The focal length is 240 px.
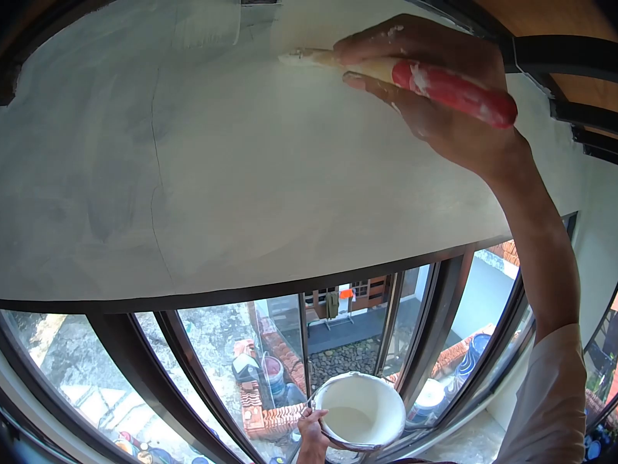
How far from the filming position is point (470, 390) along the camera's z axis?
1.073 meters

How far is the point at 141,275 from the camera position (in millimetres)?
234

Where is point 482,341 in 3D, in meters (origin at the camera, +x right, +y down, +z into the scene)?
(1.534, 0.963, 1.528)

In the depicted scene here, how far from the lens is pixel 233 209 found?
24.0 centimetres

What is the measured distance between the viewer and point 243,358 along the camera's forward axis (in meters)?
2.311

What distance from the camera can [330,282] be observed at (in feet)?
1.191

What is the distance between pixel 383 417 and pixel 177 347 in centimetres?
57.0

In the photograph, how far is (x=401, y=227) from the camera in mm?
304

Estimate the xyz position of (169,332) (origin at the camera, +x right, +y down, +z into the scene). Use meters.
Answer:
(-0.299, 0.214, 0.413)

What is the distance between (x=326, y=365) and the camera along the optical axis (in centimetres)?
645.6

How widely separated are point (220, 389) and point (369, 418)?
2543 millimetres

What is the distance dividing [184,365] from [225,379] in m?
2.592

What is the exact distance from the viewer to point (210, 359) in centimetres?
276.2

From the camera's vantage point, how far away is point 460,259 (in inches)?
17.43

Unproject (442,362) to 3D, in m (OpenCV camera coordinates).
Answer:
(1.725, 1.682, 2.387)
